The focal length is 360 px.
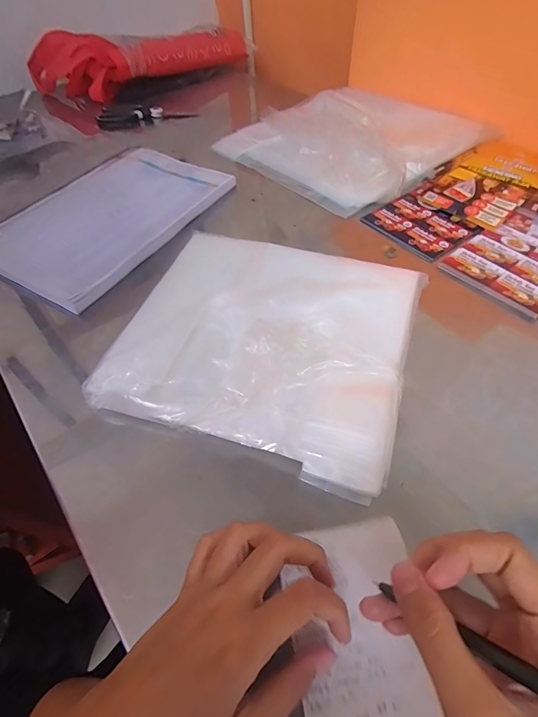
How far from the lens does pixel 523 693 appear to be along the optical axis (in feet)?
0.439

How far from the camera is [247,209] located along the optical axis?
1.558 ft

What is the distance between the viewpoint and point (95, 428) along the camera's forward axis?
2.040 feet

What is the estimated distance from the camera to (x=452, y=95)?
755mm

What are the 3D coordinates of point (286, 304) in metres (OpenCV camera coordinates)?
(0.015, -0.049, 0.320)

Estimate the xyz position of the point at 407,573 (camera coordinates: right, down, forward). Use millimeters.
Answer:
(64, 100, 165)

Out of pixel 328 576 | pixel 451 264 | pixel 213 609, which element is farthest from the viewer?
pixel 451 264

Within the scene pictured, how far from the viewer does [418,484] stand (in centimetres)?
25.5

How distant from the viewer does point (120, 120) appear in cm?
71.9

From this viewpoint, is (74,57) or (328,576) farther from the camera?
(74,57)

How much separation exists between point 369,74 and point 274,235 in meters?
0.511

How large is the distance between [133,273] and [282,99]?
56.1 centimetres

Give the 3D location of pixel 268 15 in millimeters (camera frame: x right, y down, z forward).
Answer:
(-2, -832, 863)

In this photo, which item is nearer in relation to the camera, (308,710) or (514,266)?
(308,710)

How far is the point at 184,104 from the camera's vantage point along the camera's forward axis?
2.463 feet

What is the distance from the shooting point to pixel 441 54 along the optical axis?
0.700m

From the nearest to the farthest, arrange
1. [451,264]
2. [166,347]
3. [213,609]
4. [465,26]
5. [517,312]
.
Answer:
1. [213,609]
2. [166,347]
3. [517,312]
4. [451,264]
5. [465,26]

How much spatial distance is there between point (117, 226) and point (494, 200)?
0.476 metres

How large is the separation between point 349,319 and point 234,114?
3.061 feet

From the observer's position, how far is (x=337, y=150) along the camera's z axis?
489 mm

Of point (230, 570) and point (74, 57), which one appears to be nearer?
point (230, 570)

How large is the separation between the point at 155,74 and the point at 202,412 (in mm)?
838

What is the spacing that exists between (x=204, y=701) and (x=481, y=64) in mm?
1034
